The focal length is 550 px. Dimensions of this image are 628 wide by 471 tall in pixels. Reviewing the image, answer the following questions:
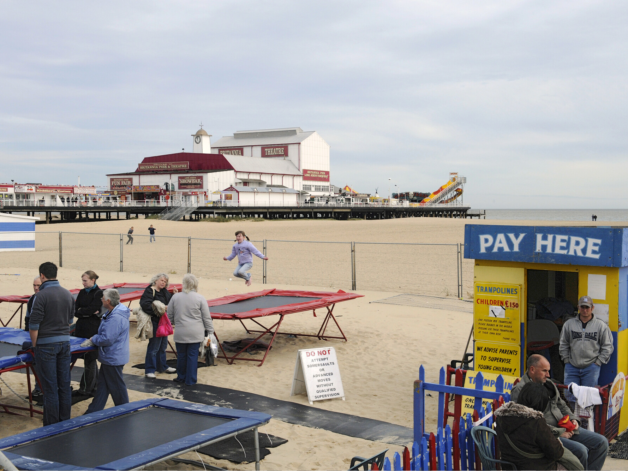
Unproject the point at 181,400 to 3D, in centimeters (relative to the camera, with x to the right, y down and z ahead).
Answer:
(-167, 208, 697)

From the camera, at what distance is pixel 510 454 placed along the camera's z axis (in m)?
4.14

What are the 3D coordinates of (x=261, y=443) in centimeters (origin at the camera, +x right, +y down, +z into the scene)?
(-58, 227, 601)

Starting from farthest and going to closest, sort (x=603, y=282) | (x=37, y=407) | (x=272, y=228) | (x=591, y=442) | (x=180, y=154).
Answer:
(x=180, y=154) > (x=272, y=228) > (x=37, y=407) > (x=603, y=282) > (x=591, y=442)

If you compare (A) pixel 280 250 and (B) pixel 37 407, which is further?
(A) pixel 280 250

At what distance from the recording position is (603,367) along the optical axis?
6.25 meters

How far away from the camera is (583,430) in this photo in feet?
16.0

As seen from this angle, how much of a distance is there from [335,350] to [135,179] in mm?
68437

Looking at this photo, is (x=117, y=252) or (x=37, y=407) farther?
(x=117, y=252)

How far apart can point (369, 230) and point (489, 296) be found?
40971mm

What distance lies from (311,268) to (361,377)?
46.3ft

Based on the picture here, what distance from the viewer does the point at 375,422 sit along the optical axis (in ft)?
22.0

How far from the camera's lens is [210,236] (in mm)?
40948

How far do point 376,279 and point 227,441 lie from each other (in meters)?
13.9

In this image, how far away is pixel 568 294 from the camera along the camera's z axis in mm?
8092

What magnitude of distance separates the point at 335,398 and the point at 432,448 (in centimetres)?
349

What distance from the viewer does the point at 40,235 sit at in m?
41.9

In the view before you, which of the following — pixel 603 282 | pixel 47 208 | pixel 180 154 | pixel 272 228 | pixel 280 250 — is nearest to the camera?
pixel 603 282

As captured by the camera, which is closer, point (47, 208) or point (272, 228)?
point (272, 228)

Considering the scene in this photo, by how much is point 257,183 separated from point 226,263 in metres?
51.5

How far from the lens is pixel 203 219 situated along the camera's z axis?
2429 inches

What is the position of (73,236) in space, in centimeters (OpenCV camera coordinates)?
(-1769, 9, 4074)

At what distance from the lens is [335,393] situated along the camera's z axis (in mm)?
7641
